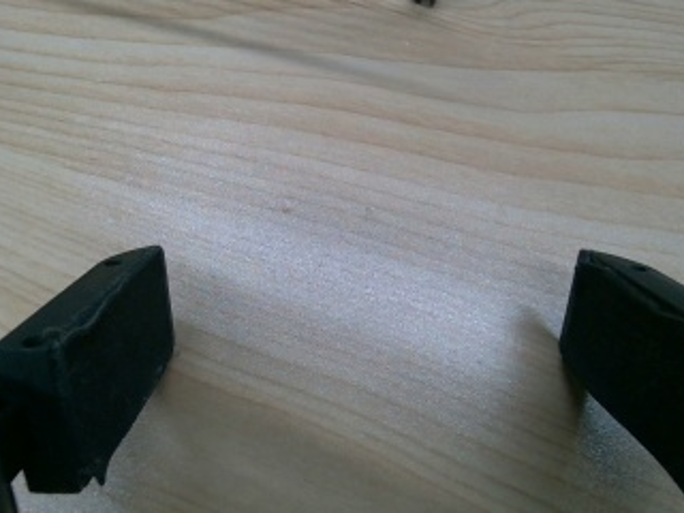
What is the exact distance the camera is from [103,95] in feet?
0.422

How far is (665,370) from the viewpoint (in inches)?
2.68

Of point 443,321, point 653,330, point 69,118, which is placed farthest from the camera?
point 69,118

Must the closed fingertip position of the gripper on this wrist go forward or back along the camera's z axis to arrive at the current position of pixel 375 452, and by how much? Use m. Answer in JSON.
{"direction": "back", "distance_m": 0.023}

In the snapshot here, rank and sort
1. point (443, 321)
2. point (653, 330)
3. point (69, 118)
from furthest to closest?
point (69, 118)
point (443, 321)
point (653, 330)

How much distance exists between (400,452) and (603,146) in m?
0.096

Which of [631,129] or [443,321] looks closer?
[443,321]

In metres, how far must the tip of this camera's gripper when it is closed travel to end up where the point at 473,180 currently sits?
0.040

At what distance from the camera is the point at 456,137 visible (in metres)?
0.125

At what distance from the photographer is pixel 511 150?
0.124 m

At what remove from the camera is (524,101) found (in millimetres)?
132

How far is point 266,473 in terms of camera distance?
3.43 inches

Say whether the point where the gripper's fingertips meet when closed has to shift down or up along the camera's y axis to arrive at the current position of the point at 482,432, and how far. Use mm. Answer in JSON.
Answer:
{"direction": "down", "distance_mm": 26}

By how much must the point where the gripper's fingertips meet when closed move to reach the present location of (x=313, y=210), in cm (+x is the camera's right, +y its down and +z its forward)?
(-1.3, -2.0, 0.1)

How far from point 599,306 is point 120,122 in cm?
12.2

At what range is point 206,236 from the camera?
110 mm

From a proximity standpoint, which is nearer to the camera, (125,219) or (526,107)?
(125,219)

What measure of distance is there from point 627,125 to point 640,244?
0.038 metres

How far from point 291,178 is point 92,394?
0.232 feet

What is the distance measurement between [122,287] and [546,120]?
4.54 inches

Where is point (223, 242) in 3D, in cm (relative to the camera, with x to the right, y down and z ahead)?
(-2.8, -0.3, 10.9)

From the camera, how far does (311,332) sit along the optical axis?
0.100 meters

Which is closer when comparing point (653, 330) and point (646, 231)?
point (653, 330)

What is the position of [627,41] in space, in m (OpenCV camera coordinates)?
(0.088, -0.066, 0.145)

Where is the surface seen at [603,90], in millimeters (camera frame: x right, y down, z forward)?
(75, -48, 135)

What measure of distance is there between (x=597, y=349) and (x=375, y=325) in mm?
42

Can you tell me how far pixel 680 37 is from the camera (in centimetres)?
14.7
